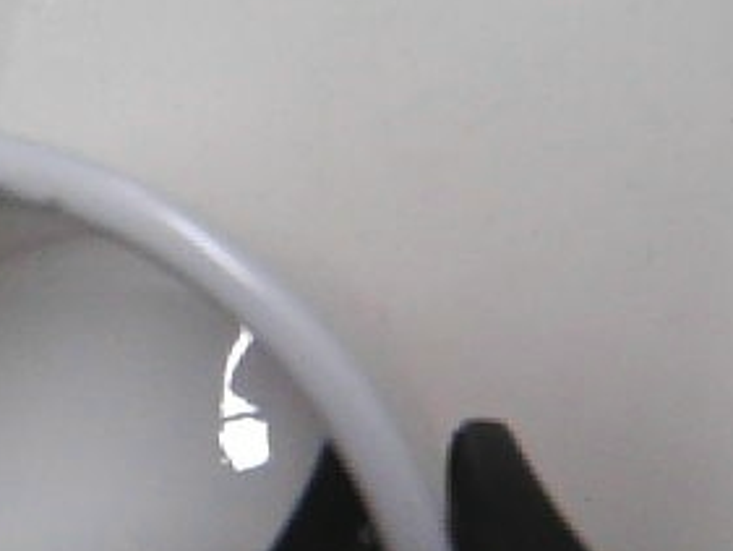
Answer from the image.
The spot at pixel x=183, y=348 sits 17 centimetres from the camera.
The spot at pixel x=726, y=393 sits 21 centimetres from the camera.
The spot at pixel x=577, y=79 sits 20 centimetres from the camera.
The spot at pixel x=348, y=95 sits 20 centimetres from the camera.
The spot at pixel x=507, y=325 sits 20 centimetres from the camera.
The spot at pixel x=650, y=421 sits 21 centimetres from the camera.
